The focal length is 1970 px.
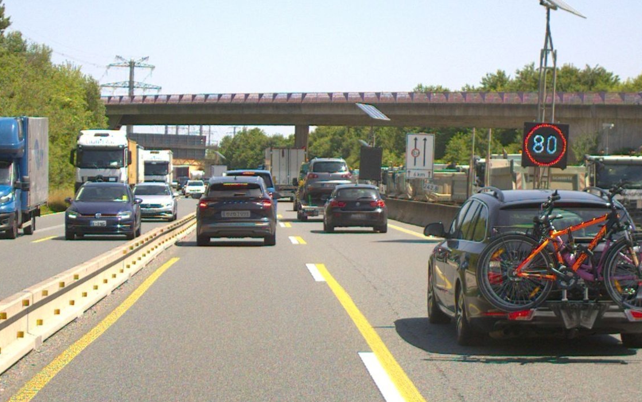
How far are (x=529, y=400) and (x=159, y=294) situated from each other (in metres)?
12.4

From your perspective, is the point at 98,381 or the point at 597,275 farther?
the point at 597,275

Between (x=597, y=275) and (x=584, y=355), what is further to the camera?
(x=584, y=355)

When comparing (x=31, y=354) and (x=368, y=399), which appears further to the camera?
(x=31, y=354)

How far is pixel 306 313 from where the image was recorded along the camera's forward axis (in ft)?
72.3

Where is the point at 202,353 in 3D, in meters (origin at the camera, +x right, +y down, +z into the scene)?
(-1.03, 1.31, 17.00)

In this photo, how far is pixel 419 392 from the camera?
46.4 ft

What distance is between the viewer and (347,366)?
1599 centimetres

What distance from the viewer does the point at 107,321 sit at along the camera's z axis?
20.4 m

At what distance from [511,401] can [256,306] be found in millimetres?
9536

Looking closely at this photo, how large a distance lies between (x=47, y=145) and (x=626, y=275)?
122 feet

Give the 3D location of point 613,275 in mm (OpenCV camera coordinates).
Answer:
(2426, 611, 16418)

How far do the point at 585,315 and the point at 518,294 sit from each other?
63cm

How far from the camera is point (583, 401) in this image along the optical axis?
1386cm

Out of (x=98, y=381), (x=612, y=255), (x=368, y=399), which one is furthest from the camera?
(x=612, y=255)

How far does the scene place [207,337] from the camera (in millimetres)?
18771

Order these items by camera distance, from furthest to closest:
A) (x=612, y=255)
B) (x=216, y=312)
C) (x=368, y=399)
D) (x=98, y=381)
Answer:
1. (x=216, y=312)
2. (x=612, y=255)
3. (x=98, y=381)
4. (x=368, y=399)

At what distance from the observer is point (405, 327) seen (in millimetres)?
20172

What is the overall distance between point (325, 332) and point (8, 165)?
3378 centimetres

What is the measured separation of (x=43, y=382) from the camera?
14540 millimetres

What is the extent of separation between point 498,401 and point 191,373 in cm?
270

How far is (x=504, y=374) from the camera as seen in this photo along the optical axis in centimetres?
1577

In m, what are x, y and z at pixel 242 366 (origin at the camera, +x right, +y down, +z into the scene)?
(-0.64, 1.33, 15.93)
